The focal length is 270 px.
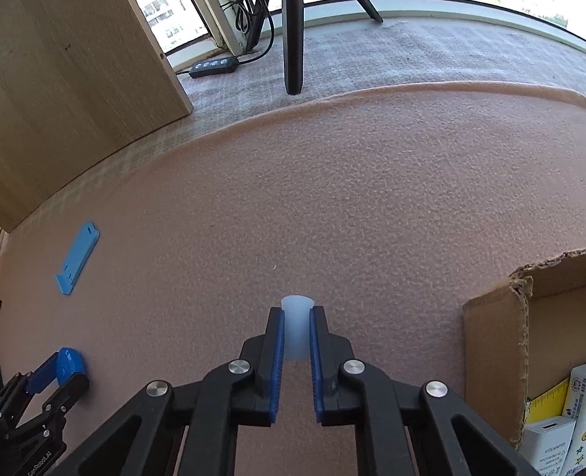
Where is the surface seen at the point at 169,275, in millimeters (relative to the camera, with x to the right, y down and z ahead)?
(-89, 26, 177)

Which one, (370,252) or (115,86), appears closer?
(370,252)

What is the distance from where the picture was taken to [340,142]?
18.3cm

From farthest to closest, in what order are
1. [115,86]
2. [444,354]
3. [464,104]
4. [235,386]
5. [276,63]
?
[276,63], [115,86], [464,104], [444,354], [235,386]

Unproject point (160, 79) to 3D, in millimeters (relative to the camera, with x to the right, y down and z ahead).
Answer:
(-132, -159, 208)

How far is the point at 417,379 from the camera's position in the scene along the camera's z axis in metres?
0.116

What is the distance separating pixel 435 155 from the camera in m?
0.162

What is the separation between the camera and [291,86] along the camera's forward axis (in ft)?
0.710

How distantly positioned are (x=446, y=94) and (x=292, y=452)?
0.946ft

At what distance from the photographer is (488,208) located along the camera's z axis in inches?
5.47

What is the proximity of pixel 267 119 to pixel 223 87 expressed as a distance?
98 millimetres

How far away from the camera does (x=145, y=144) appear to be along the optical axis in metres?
0.254

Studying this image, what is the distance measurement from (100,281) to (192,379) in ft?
0.434

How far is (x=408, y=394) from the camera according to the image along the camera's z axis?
0.205ft

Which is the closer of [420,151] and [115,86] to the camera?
[420,151]

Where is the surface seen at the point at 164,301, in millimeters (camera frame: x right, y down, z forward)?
(-91, 44, 170)

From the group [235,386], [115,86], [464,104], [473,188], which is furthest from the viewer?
[115,86]

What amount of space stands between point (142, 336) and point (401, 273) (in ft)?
0.592

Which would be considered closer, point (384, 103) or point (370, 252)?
point (370, 252)

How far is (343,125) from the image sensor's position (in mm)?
189

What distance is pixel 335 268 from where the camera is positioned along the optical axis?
15.1 centimetres

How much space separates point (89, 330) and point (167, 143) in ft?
0.649

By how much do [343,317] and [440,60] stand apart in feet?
0.908
